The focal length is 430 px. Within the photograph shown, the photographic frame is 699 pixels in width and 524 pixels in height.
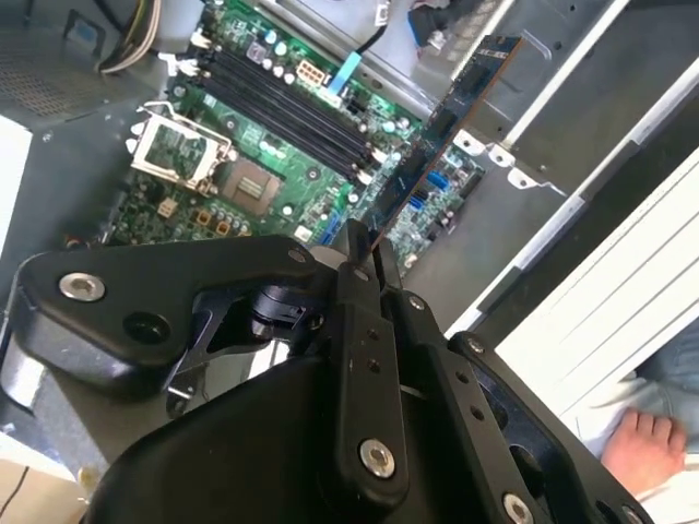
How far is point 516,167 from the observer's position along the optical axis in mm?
207

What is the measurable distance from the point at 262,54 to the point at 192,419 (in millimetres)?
300

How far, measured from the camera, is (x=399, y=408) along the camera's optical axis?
74 millimetres

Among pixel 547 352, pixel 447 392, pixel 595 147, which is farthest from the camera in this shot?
pixel 547 352

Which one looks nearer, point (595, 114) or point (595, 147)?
point (595, 147)

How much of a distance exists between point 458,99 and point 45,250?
28.5 cm

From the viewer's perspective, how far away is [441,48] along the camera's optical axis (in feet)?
0.851

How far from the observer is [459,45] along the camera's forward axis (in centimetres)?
22.5

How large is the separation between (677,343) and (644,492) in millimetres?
270

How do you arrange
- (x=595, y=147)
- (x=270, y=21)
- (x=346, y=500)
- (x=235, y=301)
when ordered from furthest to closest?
(x=270, y=21) → (x=595, y=147) → (x=235, y=301) → (x=346, y=500)

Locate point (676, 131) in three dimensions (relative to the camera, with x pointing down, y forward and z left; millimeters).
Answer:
(-57, 186, -143)

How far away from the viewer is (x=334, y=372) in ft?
0.260

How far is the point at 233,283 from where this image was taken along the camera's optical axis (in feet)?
0.298

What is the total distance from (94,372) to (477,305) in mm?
203

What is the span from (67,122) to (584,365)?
0.525 metres

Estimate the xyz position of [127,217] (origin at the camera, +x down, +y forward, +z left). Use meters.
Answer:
(-0.038, 0.376, 0.194)

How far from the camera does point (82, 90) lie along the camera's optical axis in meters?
0.269

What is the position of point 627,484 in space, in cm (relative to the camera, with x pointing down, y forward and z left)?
(37.8, 72.3, -47.2)

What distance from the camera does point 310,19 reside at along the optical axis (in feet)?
1.035

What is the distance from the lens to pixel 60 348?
6.5 centimetres

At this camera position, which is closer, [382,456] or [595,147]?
[382,456]

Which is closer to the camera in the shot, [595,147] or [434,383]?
[434,383]

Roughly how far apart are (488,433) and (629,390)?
0.874 m
